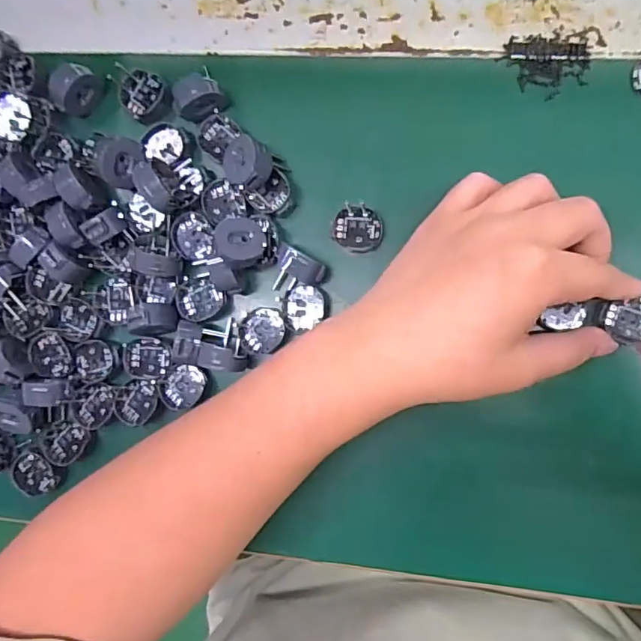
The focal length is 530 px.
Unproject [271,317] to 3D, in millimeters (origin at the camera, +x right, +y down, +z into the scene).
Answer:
(-28, -2, 312)

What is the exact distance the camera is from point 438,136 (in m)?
0.301

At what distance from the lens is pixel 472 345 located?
23.2 cm

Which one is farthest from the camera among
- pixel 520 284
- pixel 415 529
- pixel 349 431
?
pixel 415 529

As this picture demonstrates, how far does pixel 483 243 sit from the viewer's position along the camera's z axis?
9.34 inches

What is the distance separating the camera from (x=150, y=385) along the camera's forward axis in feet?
1.062

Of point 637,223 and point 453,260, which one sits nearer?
point 453,260

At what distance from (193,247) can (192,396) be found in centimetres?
8.8

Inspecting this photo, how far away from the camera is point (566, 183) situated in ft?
0.952

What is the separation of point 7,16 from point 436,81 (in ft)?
0.886

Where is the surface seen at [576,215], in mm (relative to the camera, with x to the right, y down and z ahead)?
(121, -50, 240)

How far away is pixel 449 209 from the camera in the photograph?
271 millimetres

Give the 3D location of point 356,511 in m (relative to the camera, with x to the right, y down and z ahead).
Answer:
(0.021, 0.112, 0.307)

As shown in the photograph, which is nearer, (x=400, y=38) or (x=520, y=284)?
(x=520, y=284)

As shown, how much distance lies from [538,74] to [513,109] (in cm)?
2.2

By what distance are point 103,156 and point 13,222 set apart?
7.8 centimetres

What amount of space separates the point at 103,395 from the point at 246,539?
12.3 cm

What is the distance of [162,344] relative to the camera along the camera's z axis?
324 mm

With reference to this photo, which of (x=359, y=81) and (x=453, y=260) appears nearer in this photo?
(x=453, y=260)

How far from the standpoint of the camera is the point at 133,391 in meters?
0.325

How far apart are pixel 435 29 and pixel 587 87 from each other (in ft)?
0.298

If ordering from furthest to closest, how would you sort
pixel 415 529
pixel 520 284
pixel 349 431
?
pixel 415 529
pixel 349 431
pixel 520 284

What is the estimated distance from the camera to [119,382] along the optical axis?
327 millimetres
